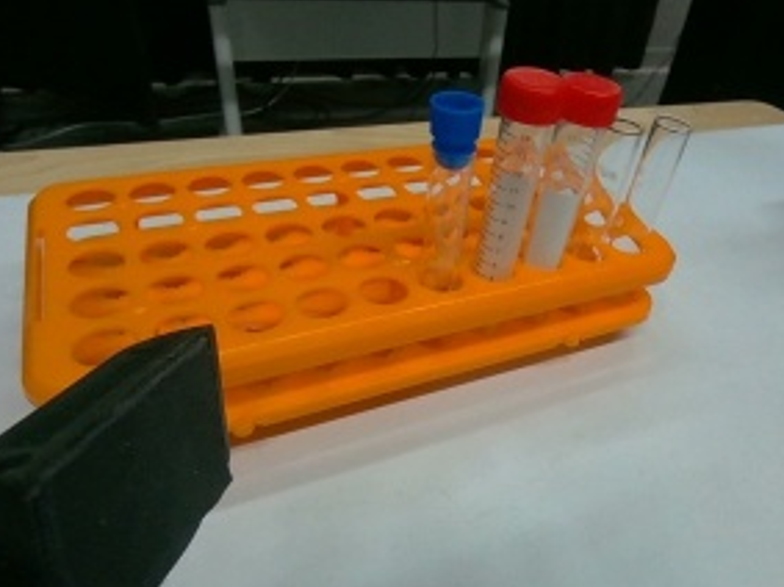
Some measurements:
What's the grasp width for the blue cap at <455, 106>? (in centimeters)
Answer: 1.5 cm
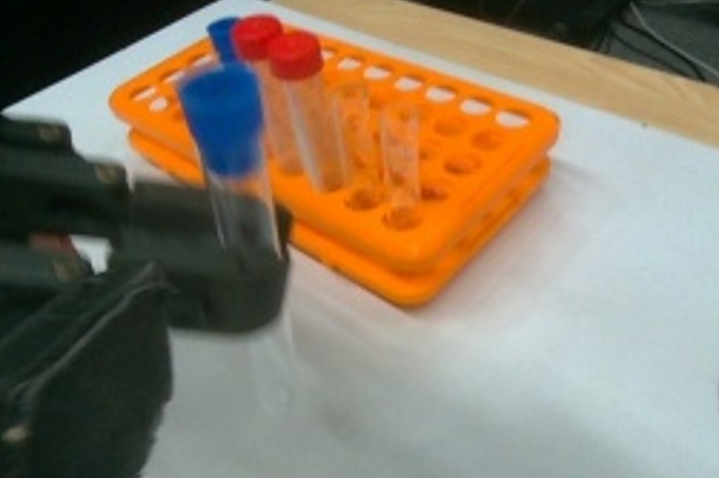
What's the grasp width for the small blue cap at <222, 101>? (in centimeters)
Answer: 1.3 cm
